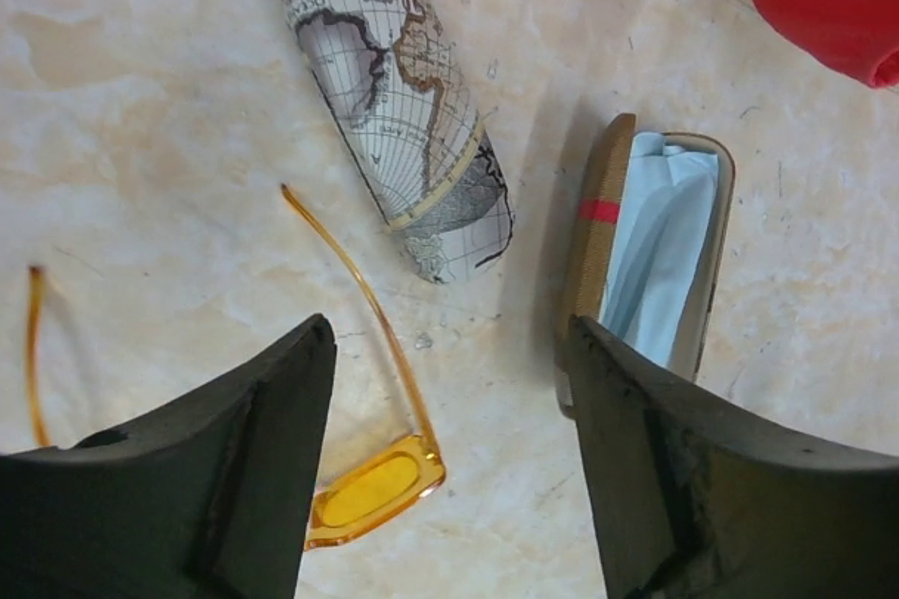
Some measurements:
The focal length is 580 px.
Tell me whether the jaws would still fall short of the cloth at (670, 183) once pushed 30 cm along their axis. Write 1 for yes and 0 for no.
0
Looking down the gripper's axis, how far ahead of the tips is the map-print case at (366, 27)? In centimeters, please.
Approximately 14.0 cm.
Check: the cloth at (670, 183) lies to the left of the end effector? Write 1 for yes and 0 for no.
0
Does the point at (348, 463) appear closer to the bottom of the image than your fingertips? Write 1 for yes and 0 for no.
1.
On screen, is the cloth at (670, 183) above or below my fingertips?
Above.
